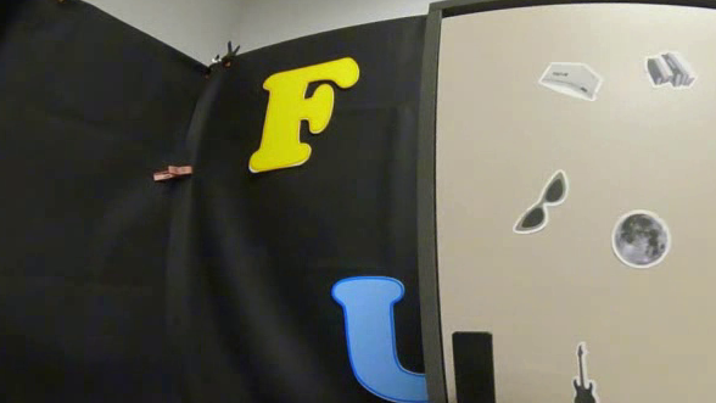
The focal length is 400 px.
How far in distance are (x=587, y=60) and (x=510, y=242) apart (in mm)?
189

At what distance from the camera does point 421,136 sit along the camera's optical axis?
1.093 ft

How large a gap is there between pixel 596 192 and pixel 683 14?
227 millimetres

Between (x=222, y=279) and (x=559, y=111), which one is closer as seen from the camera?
(x=559, y=111)

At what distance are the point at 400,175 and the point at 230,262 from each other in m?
0.463

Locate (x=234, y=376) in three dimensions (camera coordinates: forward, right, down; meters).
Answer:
(0.856, -0.338, 0.443)

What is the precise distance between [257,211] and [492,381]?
2.484 ft

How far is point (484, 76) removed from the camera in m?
0.318

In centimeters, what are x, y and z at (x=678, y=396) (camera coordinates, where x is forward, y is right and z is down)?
(18.1, 21.6, 15.9)

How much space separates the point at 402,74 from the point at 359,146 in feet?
0.678

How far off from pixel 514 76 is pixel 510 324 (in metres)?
0.232

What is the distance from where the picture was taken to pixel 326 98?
3.026ft

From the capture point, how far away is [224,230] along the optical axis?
3.125 ft

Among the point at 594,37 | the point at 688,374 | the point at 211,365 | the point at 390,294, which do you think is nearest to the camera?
the point at 688,374

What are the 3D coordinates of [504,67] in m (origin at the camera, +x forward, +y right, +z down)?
(0.310, 0.113, -0.135)

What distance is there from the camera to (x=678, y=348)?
0.191m

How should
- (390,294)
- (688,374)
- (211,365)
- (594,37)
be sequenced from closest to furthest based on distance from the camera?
(688,374) → (594,37) → (390,294) → (211,365)

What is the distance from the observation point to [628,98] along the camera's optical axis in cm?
25.0

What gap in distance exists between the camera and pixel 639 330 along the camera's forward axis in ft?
0.690

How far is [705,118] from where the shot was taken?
0.701 ft

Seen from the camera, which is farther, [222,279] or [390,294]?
[222,279]

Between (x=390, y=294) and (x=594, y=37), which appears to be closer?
(x=594, y=37)

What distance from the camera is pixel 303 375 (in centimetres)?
78.6
